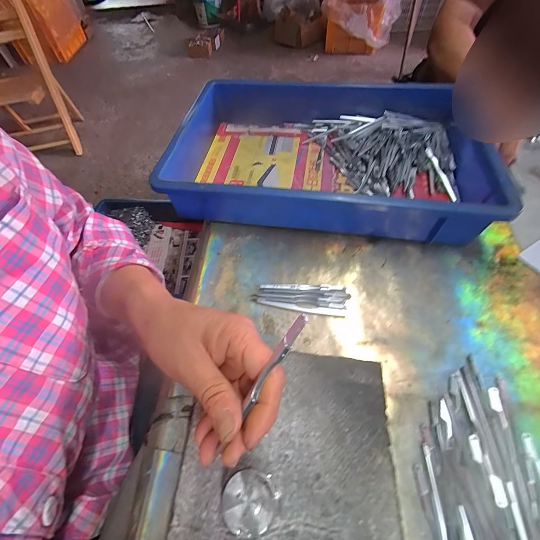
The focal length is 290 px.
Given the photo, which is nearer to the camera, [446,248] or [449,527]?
[449,527]

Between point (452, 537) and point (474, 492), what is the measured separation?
37 millimetres

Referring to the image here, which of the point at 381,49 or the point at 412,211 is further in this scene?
the point at 381,49

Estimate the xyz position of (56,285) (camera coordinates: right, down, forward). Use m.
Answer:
(-0.152, 0.011, 0.201)

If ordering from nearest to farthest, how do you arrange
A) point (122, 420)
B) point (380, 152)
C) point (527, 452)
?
point (527, 452) → point (122, 420) → point (380, 152)

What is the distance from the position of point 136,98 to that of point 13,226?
1859 mm

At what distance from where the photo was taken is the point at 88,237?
0.295 meters

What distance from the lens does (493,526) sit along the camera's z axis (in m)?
0.224

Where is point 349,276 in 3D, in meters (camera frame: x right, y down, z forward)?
(0.098, 0.008, 0.364)

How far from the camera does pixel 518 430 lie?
26.4cm

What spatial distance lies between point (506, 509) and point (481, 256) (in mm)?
259

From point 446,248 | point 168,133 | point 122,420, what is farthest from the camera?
point 168,133

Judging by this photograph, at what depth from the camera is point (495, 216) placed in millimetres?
317

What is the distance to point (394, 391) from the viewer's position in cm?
28.9

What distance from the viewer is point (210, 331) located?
0.197 metres

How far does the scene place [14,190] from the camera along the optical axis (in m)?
0.185

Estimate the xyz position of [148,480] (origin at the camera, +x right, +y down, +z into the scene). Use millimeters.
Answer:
(-108, 188, 259)

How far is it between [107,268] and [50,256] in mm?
75

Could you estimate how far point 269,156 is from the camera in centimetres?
48.4

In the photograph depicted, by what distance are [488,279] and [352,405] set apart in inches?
9.81

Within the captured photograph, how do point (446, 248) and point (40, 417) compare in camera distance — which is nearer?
point (40, 417)

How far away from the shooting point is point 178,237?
30.31 inches
